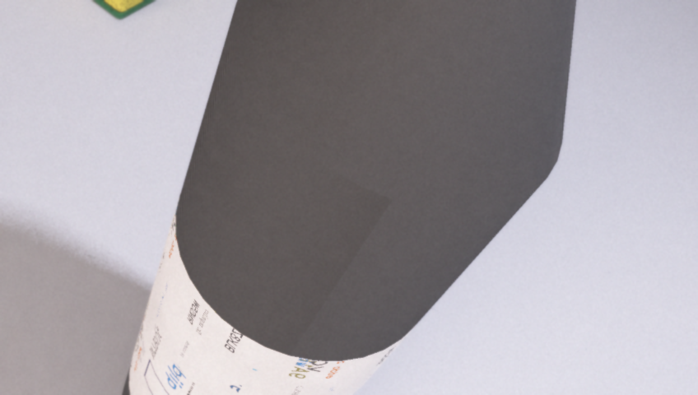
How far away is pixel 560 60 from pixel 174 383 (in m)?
0.171

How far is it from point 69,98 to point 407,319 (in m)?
0.306

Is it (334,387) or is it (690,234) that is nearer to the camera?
(334,387)

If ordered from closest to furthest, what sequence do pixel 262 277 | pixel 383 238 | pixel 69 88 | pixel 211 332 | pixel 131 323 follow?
1. pixel 383 238
2. pixel 262 277
3. pixel 211 332
4. pixel 131 323
5. pixel 69 88

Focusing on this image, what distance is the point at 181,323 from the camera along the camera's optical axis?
232 mm

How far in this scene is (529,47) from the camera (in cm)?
14.8

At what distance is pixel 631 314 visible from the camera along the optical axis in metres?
0.491

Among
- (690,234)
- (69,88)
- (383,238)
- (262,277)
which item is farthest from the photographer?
(690,234)

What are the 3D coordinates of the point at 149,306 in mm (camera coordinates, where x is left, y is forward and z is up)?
(72, 268, -40)

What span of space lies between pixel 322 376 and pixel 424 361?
0.654ft

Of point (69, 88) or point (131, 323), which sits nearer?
point (131, 323)

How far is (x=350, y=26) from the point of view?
147 millimetres

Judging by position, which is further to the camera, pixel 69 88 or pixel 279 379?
pixel 69 88

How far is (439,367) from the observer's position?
414 mm

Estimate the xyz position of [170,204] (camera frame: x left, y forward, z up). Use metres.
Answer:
(0.100, 0.417, -0.004)

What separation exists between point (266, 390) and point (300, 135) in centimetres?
10.7

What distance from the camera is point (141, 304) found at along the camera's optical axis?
1.231 feet

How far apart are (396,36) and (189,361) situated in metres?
0.141

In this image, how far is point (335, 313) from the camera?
0.633 ft

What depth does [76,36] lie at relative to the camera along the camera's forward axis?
468 millimetres

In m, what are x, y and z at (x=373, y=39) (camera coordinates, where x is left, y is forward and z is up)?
(-0.005, 0.146, 0.031)

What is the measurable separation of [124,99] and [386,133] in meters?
0.337

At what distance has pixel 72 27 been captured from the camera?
471 millimetres
